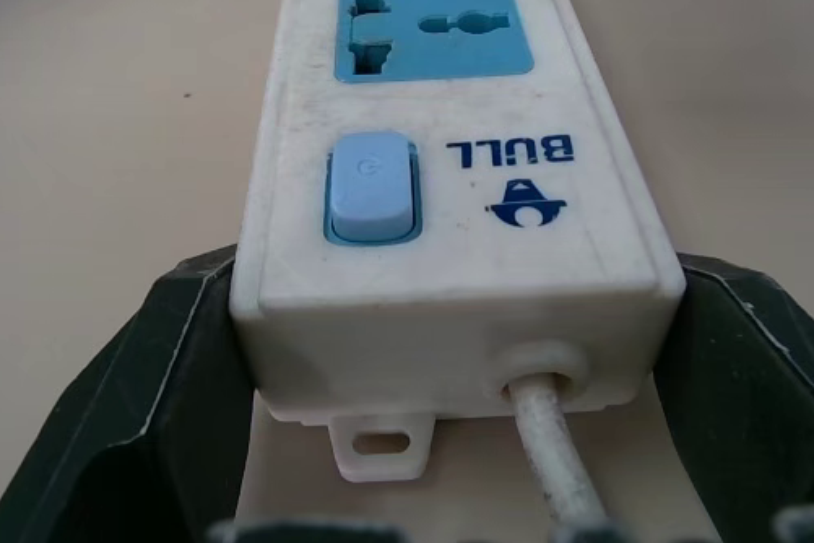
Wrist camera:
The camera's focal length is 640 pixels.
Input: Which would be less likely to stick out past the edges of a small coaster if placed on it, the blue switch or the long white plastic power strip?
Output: the blue switch
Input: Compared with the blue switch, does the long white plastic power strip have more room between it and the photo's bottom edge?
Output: no
